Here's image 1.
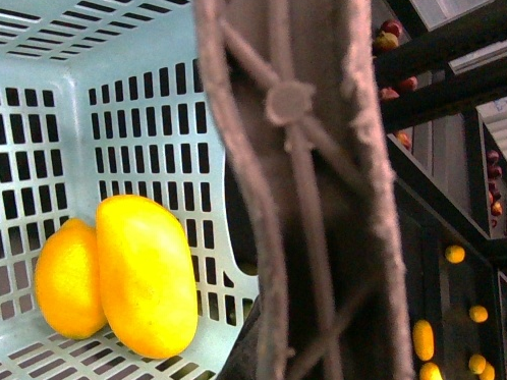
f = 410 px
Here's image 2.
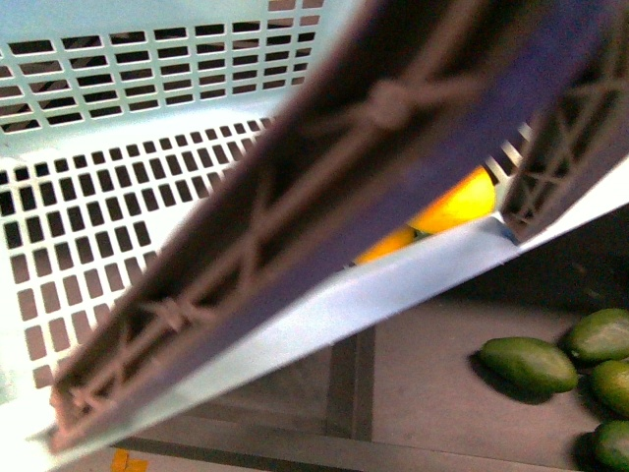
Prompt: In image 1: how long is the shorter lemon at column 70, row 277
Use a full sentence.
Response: Judging from the image, the shorter lemon at column 70, row 277 is about 7.9 cm long.

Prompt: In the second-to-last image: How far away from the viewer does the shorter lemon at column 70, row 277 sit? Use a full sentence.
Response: The camera is separated from the shorter lemon at column 70, row 277 by 27.3 cm.

